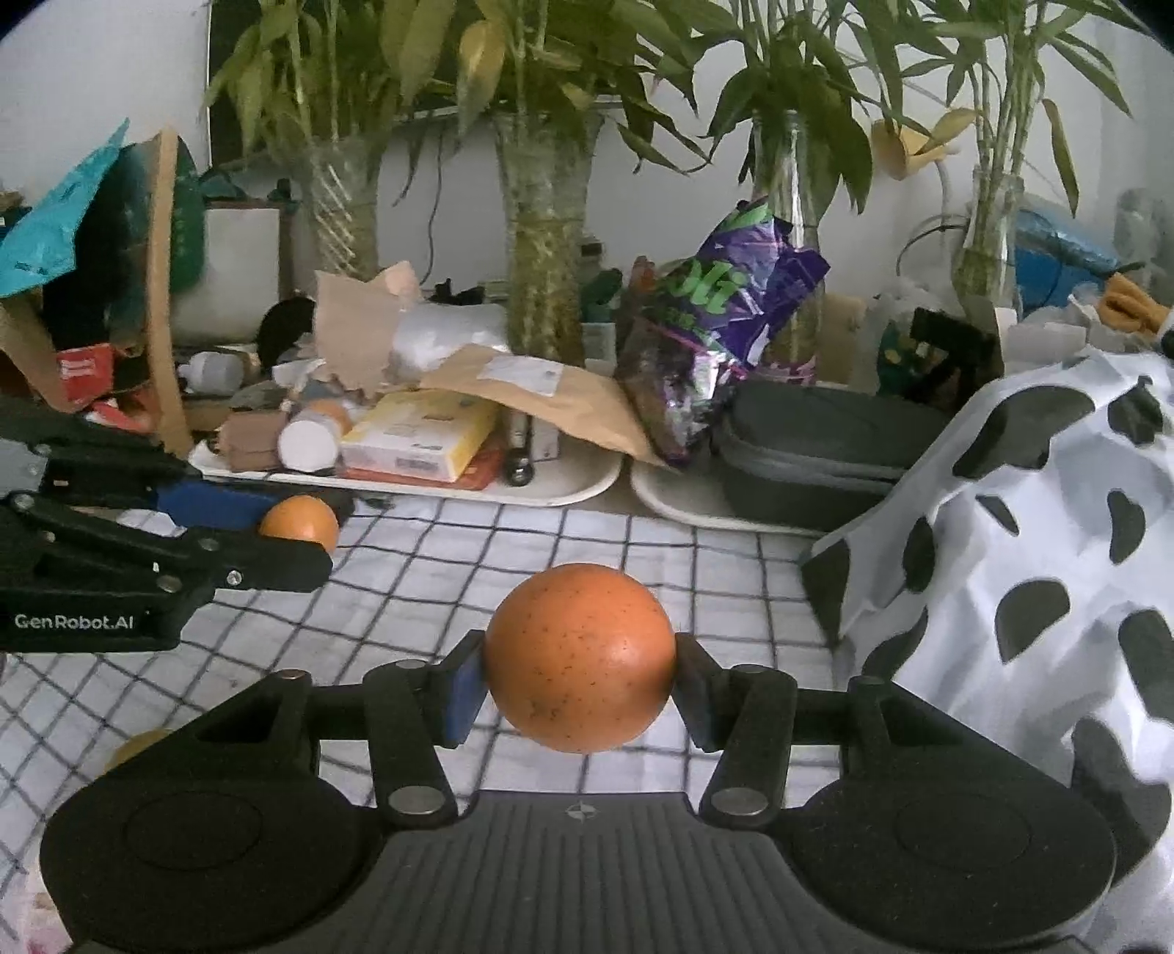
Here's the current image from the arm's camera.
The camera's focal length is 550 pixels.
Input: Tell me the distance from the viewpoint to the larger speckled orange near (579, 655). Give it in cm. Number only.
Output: 11.2
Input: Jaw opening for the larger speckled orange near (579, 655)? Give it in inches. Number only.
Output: 1.7
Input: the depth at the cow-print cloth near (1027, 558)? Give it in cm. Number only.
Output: 21.2
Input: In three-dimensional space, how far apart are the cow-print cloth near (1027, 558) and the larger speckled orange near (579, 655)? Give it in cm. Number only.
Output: 25.1
